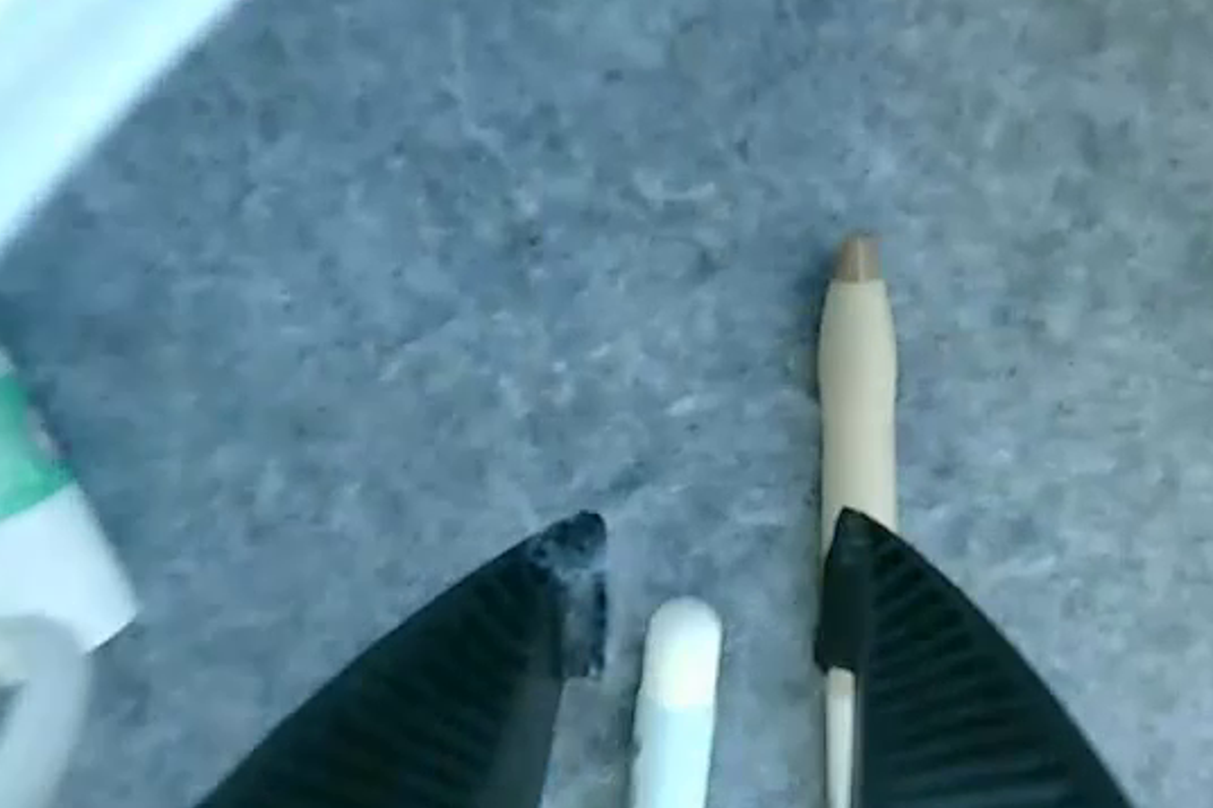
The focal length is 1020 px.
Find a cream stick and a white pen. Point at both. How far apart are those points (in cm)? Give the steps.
Cream stick: at (856, 376), depth ~ 15.1 cm
White pen: at (675, 716), depth ~ 15.5 cm
Offset across the image ~ 5.8 cm
Depth offset = 15.5 - 15.1 = 0.4 cm
Total distance = sqrt(offset across the image**2 + depth offset**2) = sqrt(5.8**2 + 0.4**2) = 5.8 cm
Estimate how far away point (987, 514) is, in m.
0.159
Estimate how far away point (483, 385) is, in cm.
15.3
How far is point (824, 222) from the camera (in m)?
0.149
